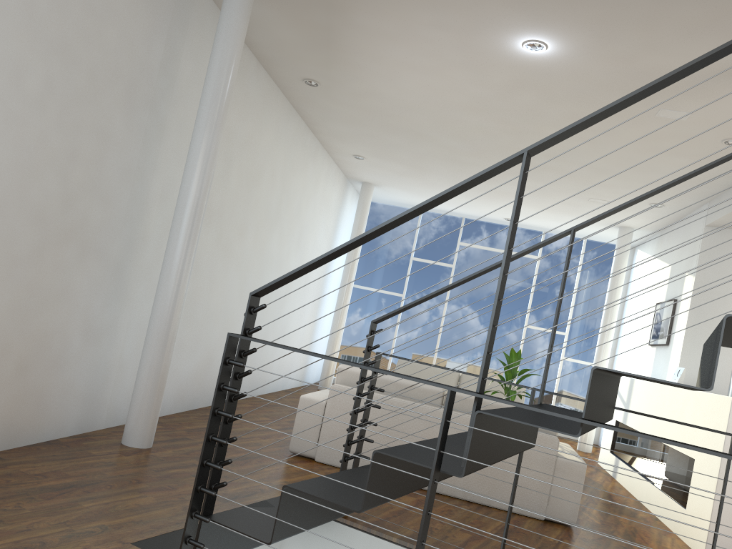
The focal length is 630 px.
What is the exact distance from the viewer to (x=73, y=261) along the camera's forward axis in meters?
2.81

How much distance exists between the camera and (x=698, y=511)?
343 cm

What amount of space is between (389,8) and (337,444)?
2334 millimetres

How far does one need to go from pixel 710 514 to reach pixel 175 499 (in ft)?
8.74

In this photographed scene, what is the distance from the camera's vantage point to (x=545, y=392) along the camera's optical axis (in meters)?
2.44

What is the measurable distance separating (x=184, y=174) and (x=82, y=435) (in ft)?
4.52

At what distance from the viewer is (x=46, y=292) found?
8.77 feet

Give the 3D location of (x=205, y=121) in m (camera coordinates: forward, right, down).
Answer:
(3.16, -0.80, -0.85)

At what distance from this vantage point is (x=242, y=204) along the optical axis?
14.7ft

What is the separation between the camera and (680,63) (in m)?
3.14

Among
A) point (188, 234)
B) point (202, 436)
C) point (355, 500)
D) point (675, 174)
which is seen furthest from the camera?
point (675, 174)

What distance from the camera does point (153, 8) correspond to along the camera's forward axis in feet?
9.87

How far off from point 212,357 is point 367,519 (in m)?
2.15

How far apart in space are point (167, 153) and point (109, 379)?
1225 millimetres

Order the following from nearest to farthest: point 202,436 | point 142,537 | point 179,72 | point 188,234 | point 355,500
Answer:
point 355,500, point 142,537, point 188,234, point 179,72, point 202,436

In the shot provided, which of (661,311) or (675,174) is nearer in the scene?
(675,174)

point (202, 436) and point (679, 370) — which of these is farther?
point (679, 370)

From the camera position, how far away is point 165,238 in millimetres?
3540

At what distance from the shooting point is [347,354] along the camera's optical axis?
26.7 ft

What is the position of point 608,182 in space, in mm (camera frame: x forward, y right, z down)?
(5313, 2035, -909)

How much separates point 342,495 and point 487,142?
3753mm

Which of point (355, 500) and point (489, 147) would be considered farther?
point (489, 147)

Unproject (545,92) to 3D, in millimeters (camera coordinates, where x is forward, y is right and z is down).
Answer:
(3812, 1077, -1194)
